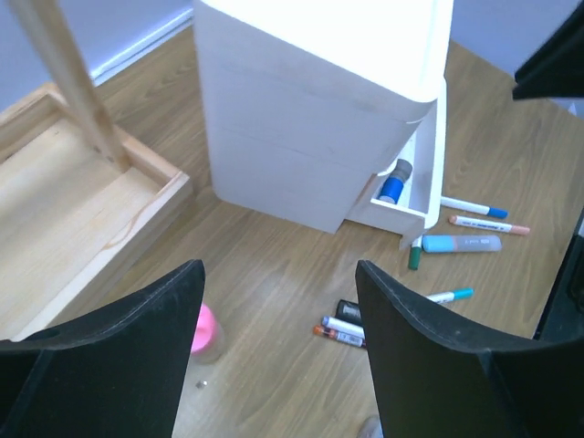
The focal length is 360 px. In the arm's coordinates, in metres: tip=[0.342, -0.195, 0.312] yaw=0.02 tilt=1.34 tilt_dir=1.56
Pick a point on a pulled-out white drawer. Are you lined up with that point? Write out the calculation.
Pulled-out white drawer: pixel (412, 216)
Going straight down, the gripper lands at: (257, 353)
Offset right in the picture ~ 0.178 m
Offset up in the picture ~ 0.152 m
Picture right, in the arm's axes = (cos(yaw), sin(yaw)) = (cos(0.02), sin(0.02)) = (1.000, 0.020)
Picture up, in the arm's axes = (-sin(yaw), cos(yaw)) = (-0.020, 1.000)
Move = offset right * picture right + offset up * picture up = 0.178 * (1.000, 0.020) + 0.152 * (-0.020, 1.000) = (0.175, 0.156) m
Goal = tip + move = (0.342, -0.195) + (0.175, 0.156) = (0.517, -0.039) m
Distance to move = sqrt(0.175**2 + 0.156**2) = 0.234 m
Lined up (within 0.02 m)? 0.234 >= 0.02, so no
